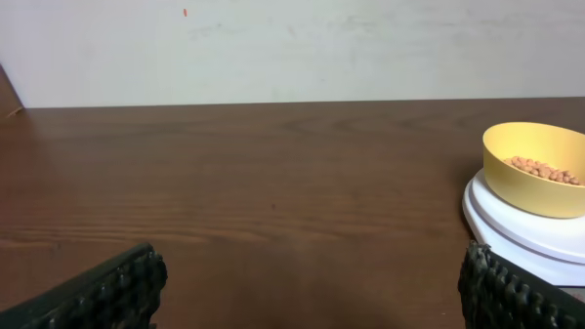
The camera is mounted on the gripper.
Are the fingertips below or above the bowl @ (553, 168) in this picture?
below

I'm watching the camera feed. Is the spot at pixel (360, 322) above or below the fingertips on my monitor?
below

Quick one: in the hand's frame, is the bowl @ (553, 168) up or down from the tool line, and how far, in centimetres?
8.8 cm down

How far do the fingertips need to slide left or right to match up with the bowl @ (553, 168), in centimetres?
25.3 cm to the right

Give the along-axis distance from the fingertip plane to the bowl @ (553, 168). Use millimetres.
about 222 mm

